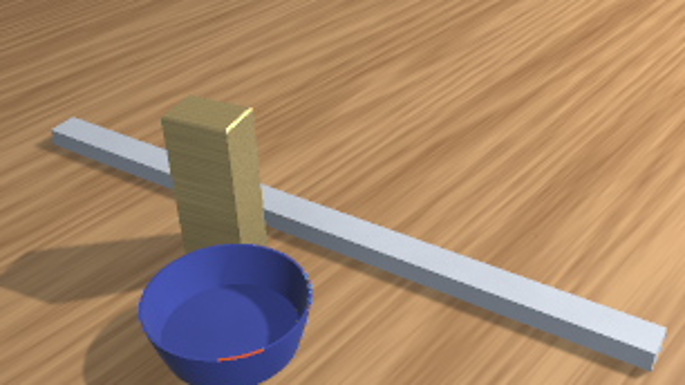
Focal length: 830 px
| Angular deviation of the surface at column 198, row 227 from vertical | 0° |
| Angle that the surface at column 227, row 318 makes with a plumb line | 90° |
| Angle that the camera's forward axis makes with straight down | 55° |
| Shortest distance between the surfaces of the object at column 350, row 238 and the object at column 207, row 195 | 0.010 metres |
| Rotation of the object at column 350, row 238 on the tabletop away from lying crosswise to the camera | 32° |
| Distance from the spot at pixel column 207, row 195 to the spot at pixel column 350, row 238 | 0.056 metres |
